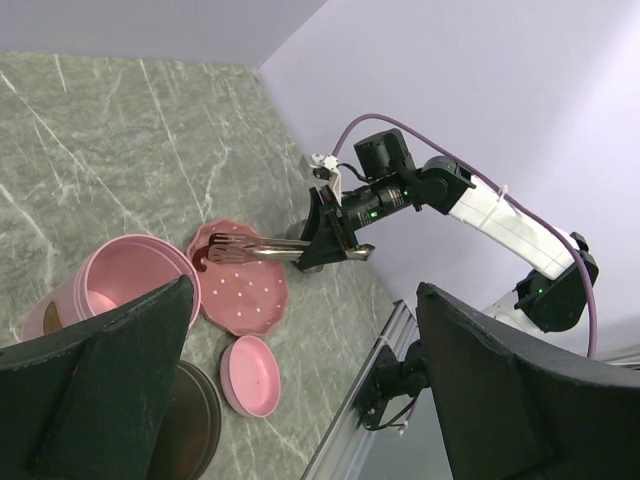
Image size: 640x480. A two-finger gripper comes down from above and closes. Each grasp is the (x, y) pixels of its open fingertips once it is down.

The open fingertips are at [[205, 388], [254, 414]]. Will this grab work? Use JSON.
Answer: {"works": false, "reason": "blocked"}

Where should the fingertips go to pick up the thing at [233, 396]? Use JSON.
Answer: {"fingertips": [[205, 401], [239, 389]]}

